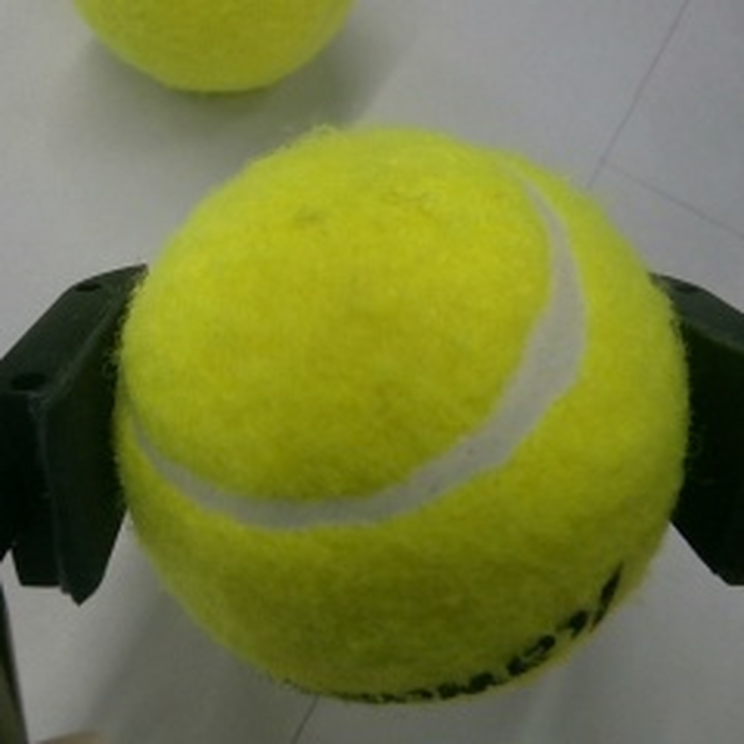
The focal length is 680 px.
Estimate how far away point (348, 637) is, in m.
0.065
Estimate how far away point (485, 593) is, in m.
0.061
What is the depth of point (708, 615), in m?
0.130
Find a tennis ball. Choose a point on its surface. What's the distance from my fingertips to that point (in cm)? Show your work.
Where the fingertips would meet: pixel (363, 343), depth: about 10.8 cm
Tennis ball: pixel (209, 44), depth: about 13.0 cm
Ahead = object depth - fingertip depth = 13.0 - 10.8 = 2.2 cm
Right of the fingertips: about -2.9 cm
Down from the fingertips: about -5.9 cm
Total distance = sqrt(ahead^2 + right^2 + down^2) = sqrt(2.2^2 + (-2.9)^2 + (-5.9)^2) = 6.9 cm
